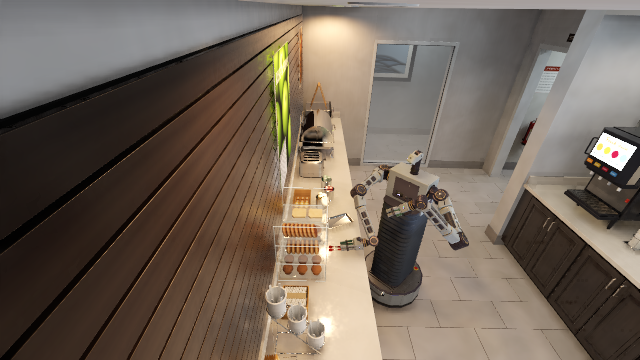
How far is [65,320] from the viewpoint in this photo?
0.941 ft

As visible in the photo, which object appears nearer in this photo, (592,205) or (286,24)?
(286,24)

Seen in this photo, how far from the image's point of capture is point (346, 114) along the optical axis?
15.469 feet

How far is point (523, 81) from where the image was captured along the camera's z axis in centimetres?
423.4

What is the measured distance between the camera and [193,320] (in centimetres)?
59.3

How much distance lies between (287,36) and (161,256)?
209.9cm

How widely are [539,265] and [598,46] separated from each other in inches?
81.50

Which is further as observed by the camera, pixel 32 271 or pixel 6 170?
pixel 32 271

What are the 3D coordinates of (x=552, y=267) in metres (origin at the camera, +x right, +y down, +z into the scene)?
(2.258, 0.850, 2.718)

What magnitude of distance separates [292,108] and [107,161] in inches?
97.61

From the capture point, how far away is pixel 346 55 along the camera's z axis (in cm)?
423.3

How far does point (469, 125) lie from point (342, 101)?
2.24 metres

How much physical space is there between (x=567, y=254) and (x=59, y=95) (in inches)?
137.71

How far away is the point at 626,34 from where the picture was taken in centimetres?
230.7

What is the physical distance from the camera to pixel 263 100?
1.28m

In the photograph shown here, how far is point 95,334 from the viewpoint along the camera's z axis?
327 mm

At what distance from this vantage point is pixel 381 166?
237.8cm

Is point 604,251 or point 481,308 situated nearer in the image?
point 604,251

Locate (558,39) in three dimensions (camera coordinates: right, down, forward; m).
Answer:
(3.093, -1.822, 3.631)

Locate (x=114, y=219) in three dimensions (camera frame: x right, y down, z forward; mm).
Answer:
(-259, 50, 353)

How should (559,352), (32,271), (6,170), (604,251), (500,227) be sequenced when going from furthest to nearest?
1. (500,227)
2. (559,352)
3. (604,251)
4. (32,271)
5. (6,170)

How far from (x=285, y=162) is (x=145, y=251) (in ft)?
5.26

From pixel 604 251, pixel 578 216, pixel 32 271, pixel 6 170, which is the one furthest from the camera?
pixel 578 216
